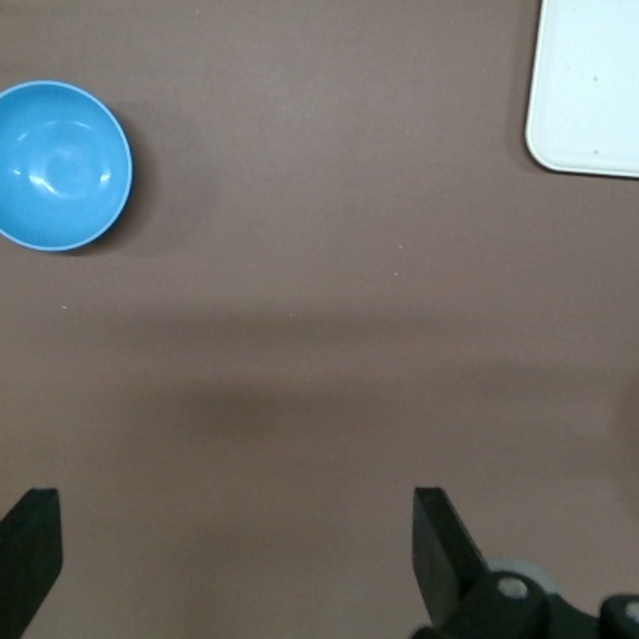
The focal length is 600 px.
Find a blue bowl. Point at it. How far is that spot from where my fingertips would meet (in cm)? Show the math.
Where the fingertips would meet: at (238, 501), depth ≈ 16.4 cm
Blue bowl: at (47, 164), depth ≈ 52.2 cm
Forward = object depth − fingertip depth = 52.2 − 16.4 = 35.8 cm
Right of the fingertips ≈ -19.1 cm
Down from the fingertips ≈ -15.9 cm
Total distance = √(forward² + right² + down²) = √(35.8² + (-19.1)² + (-15.9)²) = 43.6 cm
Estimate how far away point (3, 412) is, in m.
0.562
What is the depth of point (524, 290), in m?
0.542
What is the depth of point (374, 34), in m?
0.515
